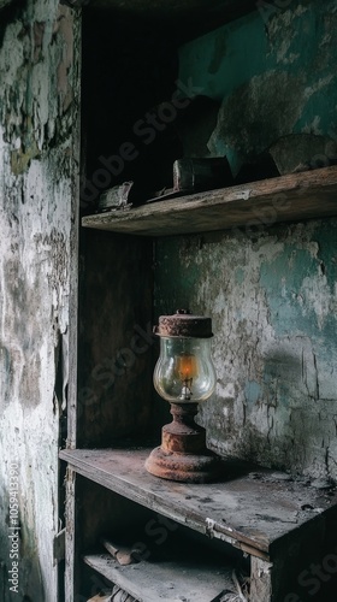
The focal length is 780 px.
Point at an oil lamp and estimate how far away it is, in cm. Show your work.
Position in the image: (184, 399)
Opposite edges: (183, 480), (184, 310)
Apparent span = √((184 − 183)² + (480 − 310)²) = 170 px
Real span ≈ 32.0 cm
Distance from the camera = focal length × real span ÷ apparent span = 780 × 32.0 ÷ 170 = 146.8 cm
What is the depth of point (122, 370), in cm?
169.5
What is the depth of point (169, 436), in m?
1.446
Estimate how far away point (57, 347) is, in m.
1.719
